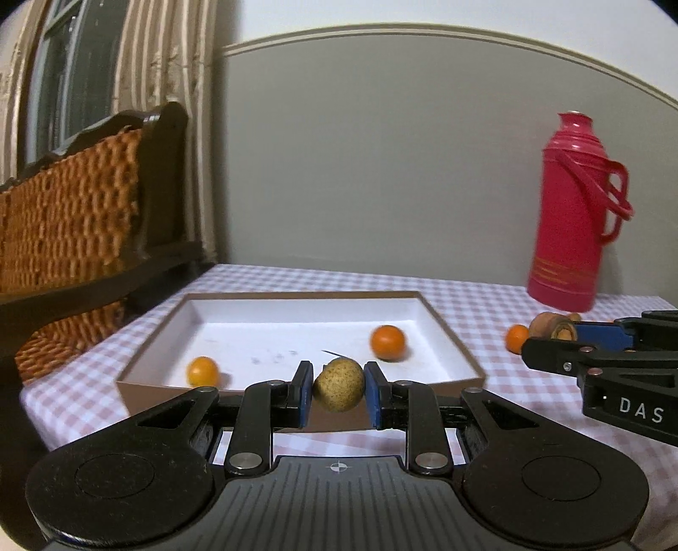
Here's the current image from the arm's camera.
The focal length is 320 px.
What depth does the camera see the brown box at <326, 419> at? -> approx. 24.4 cm
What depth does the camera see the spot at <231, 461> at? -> approx. 6.0 cm
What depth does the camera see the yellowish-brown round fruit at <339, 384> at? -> approx. 12.9 cm
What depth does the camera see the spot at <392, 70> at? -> approx. 54.3 cm
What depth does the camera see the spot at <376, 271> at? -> approx. 69.9 cm
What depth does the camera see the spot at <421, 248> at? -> approx. 66.0 cm
